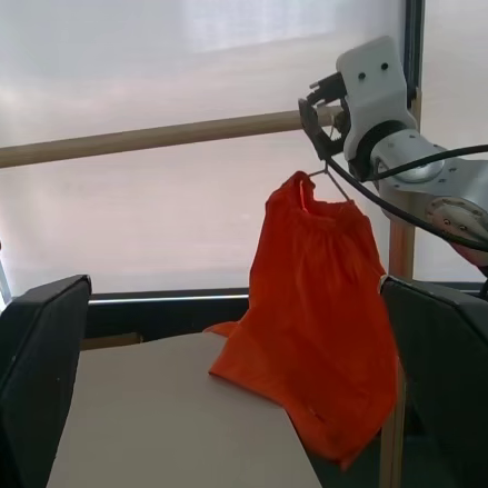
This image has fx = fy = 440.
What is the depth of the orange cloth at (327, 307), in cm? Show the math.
Actual size ≈ 25.9 cm
Edges: (281, 405), (369, 222)
Size in the image = √((369 − 281)² + (405 − 222)²) = 203 px
Distance from the camera = focal length × actual size / size in the image = 440 × 25.9 / 203 = 56.1 cm
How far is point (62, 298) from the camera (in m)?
0.085
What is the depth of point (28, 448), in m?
0.069
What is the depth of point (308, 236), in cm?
59.8
